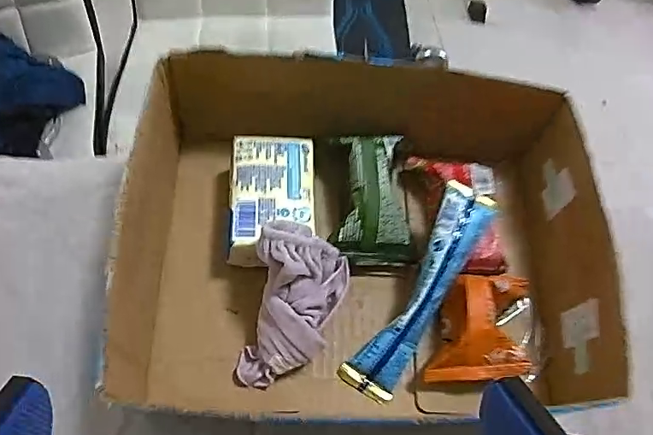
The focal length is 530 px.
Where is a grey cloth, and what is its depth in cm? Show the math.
Position in the image: (308, 272)
Edges: (284, 372), (308, 228)
Size in pixels = √((308 - 284)² + (372 - 228)²) = 146 px
Real size ≈ 10.0 cm
Depth = focal length · real size / size in pixels = 530 · 10.0 / 146 = 36.3 cm
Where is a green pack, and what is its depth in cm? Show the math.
Position in the image: (375, 233)
Edges: (373, 136), (373, 265)
Size in pixels = 265 - 136 = 129 px
Real size ≈ 10.0 cm
Depth = focal length · real size / size in pixels = 530 · 10.0 / 129 = 41.1 cm
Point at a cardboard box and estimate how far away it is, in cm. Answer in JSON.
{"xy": [180, 310], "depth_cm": 39.1}
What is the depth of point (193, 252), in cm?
41.1
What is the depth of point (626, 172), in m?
1.342
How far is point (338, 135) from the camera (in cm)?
43.9
